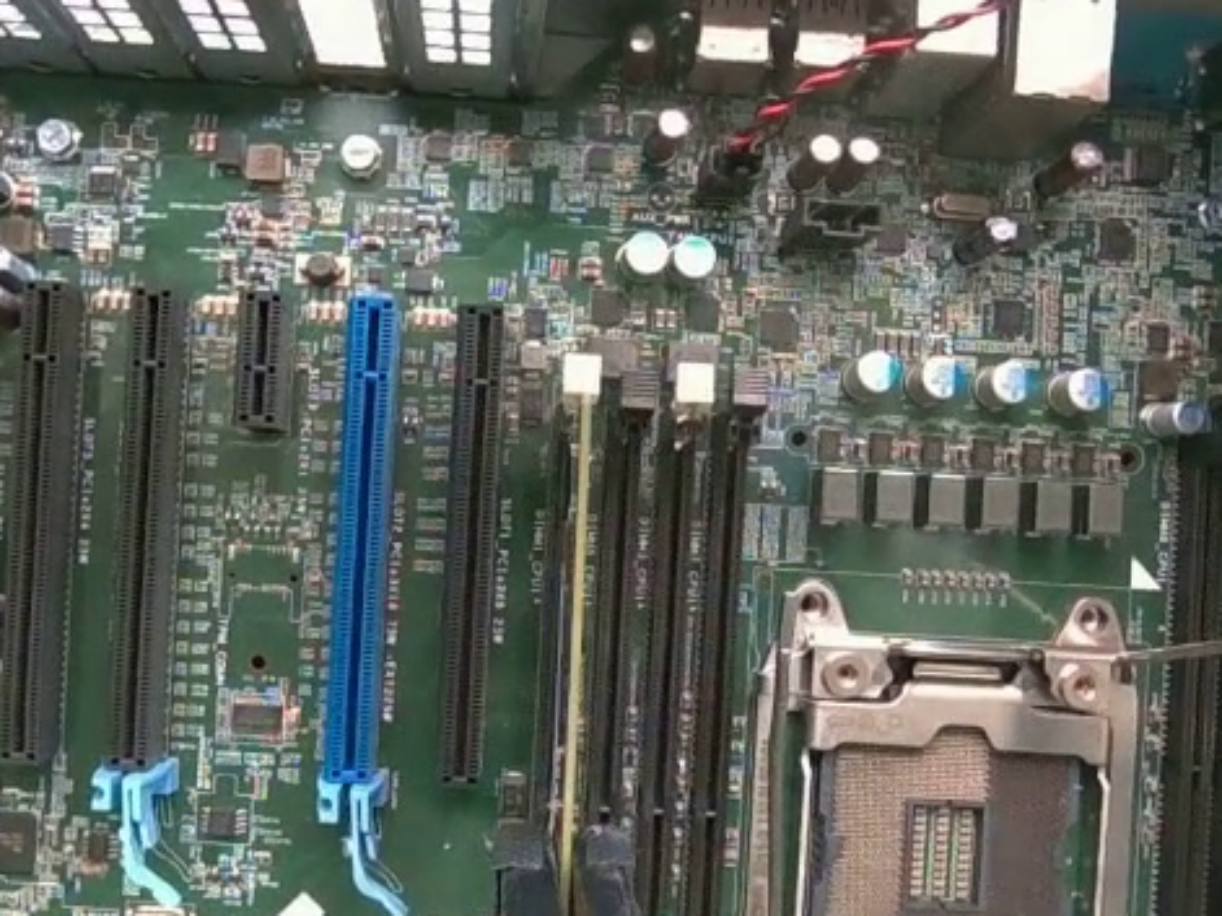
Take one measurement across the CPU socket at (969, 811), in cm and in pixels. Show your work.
Actual size ≈ 6.7 cm
Edge pixels: (802, 810), (1134, 813)
Size in the image = √((1134 - 802)² + (813 - 810)²) = 332 px
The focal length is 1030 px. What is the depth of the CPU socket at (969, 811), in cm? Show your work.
Distance from the camera = focal length · actual size / size in the image = 1030 · 6.7 / 332 = 20.8 cm
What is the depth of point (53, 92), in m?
0.197
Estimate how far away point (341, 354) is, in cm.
19.8
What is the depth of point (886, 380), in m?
0.193
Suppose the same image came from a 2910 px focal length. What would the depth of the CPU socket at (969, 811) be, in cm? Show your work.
Distance from the camera = focal length · actual size / size in the image = 2910 · 6.7 / 332 = 58.7 cm
